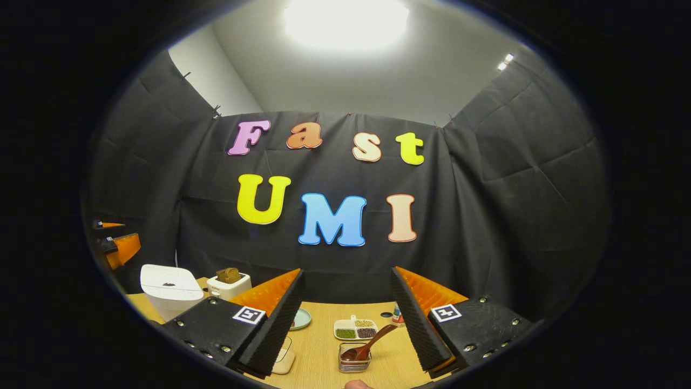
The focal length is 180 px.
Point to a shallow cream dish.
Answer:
(284,359)

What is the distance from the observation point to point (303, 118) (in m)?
1.109

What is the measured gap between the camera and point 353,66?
157.5cm

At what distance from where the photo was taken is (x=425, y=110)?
2.072 meters

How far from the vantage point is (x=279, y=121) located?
106.4 centimetres

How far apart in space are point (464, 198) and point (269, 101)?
10.162ft

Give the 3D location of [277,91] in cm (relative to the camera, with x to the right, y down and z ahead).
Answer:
(-111.0, -189.2, 209.0)

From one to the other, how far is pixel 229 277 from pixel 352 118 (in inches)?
52.79

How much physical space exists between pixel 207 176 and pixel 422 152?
1.503 meters

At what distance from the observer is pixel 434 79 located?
1474 millimetres

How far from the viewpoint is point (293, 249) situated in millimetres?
858

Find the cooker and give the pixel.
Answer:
(170, 288)

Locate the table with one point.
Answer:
(319,350)

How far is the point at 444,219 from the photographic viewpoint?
879 mm

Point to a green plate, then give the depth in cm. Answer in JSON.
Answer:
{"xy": [300, 319], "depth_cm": 51.0}

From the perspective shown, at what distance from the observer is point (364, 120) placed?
1204mm

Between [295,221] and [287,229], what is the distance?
0.066 m

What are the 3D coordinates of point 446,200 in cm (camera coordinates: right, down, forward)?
(58.8, 2.2, 91.3)

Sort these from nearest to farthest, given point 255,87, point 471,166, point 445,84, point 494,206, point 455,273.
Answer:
point 494,206, point 455,273, point 471,166, point 445,84, point 255,87

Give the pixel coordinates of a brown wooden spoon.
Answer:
(364, 350)

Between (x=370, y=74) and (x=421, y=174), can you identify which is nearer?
(x=421, y=174)

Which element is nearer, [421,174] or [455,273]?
[455,273]
